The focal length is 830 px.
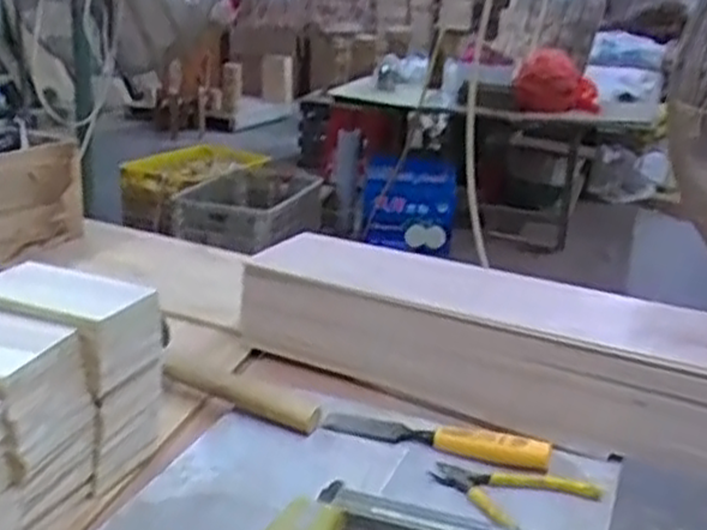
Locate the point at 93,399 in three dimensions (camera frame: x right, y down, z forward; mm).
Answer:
(-222, 115, 700)

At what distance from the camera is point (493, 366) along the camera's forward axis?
2.858 feet

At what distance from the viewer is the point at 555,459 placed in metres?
0.809

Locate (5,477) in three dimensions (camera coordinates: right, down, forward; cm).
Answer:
(-26.5, 16.3, 62.3)

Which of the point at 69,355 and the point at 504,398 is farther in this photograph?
the point at 504,398

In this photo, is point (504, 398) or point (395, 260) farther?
point (395, 260)

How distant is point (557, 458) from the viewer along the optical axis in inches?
31.91

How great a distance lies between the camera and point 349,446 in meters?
0.830

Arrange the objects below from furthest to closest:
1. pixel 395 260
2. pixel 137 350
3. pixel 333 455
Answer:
1. pixel 395 260
2. pixel 333 455
3. pixel 137 350

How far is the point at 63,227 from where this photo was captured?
4.395 feet

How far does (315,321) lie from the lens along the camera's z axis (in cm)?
96.9

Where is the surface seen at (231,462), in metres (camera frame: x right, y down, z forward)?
(-0.120, 0.194, 0.809)

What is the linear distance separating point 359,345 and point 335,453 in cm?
15.5

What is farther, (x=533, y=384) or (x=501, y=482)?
(x=533, y=384)

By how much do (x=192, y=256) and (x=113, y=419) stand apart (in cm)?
60.0

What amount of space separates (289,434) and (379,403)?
14.7 cm

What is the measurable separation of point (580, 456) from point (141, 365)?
1.425 ft

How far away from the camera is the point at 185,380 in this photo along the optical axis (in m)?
0.904

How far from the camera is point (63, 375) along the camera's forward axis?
664mm

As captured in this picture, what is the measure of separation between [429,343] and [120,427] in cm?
33.5

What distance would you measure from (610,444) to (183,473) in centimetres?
42.7

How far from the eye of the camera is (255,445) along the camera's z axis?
32.96 inches

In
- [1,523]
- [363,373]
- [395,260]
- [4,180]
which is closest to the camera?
[1,523]
